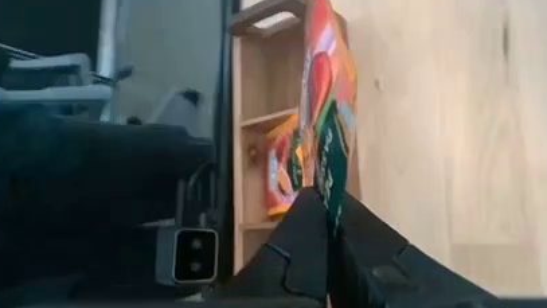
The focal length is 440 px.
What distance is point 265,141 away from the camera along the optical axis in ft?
1.12

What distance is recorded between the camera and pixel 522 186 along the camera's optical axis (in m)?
0.25

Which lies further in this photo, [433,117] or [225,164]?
[225,164]

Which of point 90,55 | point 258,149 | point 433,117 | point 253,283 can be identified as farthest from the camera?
point 90,55

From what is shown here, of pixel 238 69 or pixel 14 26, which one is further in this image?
pixel 14 26

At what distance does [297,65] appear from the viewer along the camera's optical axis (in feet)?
1.17

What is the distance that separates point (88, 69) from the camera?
136.5 centimetres

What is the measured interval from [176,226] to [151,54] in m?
1.79

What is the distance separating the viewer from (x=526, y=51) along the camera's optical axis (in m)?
0.26

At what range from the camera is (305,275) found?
66 mm

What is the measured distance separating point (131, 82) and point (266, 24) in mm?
1879

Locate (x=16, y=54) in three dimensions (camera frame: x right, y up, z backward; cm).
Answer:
(-109.3, 42.4, -184.7)

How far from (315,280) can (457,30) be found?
0.884ft

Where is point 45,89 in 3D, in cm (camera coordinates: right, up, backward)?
(-64.5, 18.3, -122.9)

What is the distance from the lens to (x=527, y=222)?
24.4 centimetres

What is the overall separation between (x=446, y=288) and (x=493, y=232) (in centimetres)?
22.1

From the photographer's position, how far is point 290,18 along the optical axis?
33.2cm

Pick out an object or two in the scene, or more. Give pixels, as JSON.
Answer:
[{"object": "sachet", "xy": [325, 73]}]
